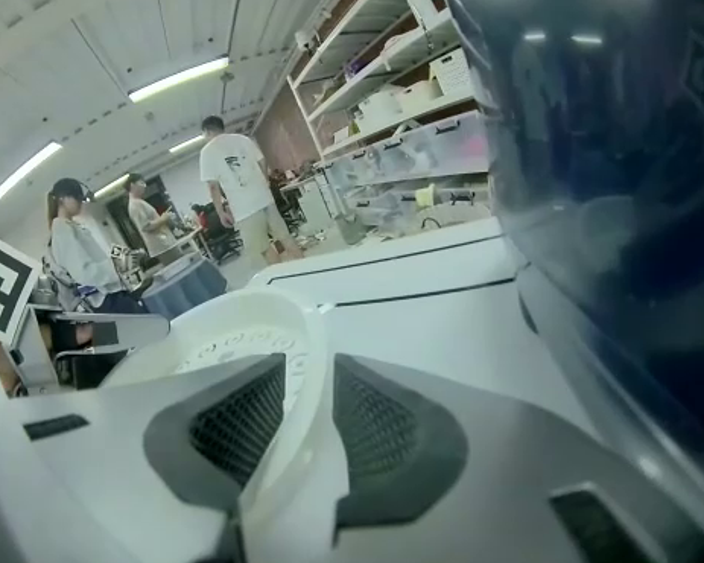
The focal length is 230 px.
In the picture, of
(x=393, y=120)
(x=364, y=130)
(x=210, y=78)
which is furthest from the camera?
(x=210, y=78)

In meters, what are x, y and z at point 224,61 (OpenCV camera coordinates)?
(-1.276, -2.346, 1.518)

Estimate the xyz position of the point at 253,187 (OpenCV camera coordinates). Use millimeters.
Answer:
(-727, -694, 1504)

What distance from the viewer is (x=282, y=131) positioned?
3899mm

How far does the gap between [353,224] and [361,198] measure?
32.4 cm

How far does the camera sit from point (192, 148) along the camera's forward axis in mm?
3735

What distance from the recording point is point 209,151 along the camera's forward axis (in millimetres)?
1262

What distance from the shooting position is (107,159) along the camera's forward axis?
2.28 metres

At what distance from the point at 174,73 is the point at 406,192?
2.62 m

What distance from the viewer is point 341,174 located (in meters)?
2.16

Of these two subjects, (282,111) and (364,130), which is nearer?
(364,130)

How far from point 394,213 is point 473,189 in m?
0.76

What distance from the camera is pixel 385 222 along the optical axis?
2027 millimetres

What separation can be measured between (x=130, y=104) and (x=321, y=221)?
3214mm

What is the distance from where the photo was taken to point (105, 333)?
4.27 inches

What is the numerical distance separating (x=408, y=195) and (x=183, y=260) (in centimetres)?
170.4

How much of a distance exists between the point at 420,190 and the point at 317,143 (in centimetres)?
143.1

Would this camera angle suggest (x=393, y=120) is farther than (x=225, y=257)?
No

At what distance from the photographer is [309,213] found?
123.33 inches

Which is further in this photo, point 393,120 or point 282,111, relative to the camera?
point 282,111

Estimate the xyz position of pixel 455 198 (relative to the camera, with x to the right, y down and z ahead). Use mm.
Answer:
(660, -494, 1355)

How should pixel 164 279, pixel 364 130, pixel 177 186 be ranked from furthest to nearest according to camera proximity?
pixel 177 186 > pixel 364 130 > pixel 164 279

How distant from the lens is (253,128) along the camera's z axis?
4564 millimetres
